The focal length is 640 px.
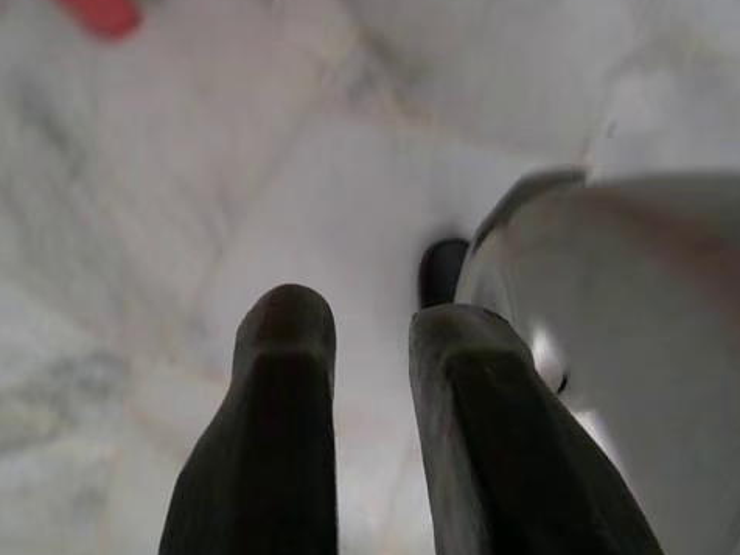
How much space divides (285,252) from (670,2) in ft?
1.365

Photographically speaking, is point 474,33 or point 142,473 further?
point 142,473

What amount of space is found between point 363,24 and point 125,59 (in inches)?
9.38

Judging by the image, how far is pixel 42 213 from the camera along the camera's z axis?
2.098 ft

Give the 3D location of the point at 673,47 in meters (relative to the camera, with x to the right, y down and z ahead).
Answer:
(0.272, -0.206, 0.583)

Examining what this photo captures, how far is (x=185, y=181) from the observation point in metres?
0.620

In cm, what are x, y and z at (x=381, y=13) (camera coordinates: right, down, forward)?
(1.1, -24.4, 58.5)

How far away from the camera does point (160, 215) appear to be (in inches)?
24.78

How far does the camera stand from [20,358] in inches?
26.31

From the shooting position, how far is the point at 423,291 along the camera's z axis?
0.617 meters

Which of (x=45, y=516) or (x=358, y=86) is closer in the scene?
(x=358, y=86)

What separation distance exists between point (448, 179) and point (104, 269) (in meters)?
0.365

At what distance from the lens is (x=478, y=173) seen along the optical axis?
0.601 m

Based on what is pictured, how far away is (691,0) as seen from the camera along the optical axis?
0.577 metres

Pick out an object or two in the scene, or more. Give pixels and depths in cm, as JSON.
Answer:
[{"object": "floor", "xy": [25, 302], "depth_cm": 65.7}]

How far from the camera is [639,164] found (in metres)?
0.597

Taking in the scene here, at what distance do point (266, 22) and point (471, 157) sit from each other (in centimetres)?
23.2

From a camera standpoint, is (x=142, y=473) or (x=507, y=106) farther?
(x=142, y=473)
